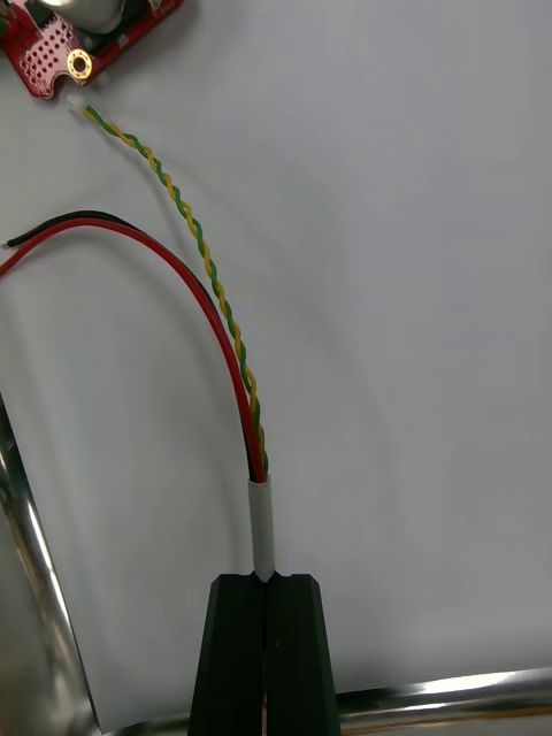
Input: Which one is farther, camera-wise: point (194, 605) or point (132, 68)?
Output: point (194, 605)
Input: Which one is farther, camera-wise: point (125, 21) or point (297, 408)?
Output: point (297, 408)
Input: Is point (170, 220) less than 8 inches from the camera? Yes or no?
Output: Yes.
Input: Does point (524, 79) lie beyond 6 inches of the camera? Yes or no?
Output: No.
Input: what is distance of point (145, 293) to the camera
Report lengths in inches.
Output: 4.9
